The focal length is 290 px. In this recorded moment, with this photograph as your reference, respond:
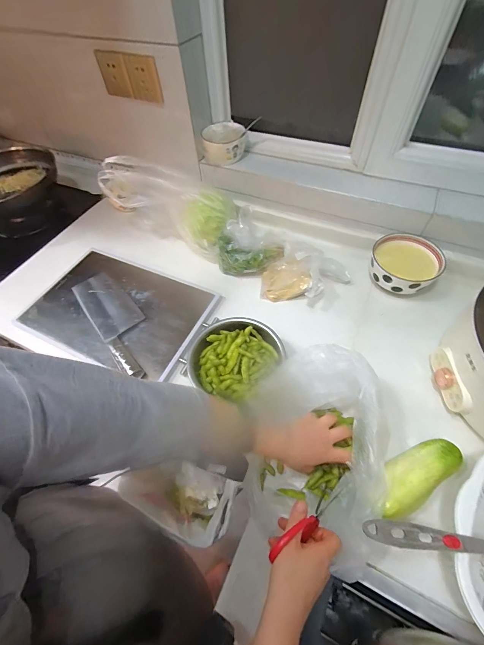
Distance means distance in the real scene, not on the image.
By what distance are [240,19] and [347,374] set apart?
0.794 meters

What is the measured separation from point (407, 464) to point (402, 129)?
67.4cm

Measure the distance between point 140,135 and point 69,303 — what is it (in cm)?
97.8

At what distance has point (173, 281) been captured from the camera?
720mm

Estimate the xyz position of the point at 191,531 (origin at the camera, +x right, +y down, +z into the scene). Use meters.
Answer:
(-0.099, 0.408, 0.560)

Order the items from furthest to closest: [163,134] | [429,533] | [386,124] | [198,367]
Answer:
1. [163,134]
2. [386,124]
3. [198,367]
4. [429,533]

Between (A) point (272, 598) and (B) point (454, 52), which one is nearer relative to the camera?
(A) point (272, 598)

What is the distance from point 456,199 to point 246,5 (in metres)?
0.638

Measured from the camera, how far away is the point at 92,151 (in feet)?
4.259

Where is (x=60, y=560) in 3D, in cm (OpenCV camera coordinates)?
(-20.2, 26.5, 32.0)

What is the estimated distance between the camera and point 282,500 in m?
0.460

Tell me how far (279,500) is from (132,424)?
305mm

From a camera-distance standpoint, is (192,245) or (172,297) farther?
(192,245)

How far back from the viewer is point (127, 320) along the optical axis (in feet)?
2.147

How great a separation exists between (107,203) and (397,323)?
3.084ft

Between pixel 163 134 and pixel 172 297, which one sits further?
pixel 163 134

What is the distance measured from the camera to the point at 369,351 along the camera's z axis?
2.078 ft

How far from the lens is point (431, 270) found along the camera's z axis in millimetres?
634

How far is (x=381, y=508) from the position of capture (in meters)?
0.398

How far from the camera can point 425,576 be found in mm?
412

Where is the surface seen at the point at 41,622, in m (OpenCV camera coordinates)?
(-0.191, 0.285, 0.273)

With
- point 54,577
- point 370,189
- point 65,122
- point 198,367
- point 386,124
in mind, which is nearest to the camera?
point 54,577

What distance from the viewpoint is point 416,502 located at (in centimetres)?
41.4
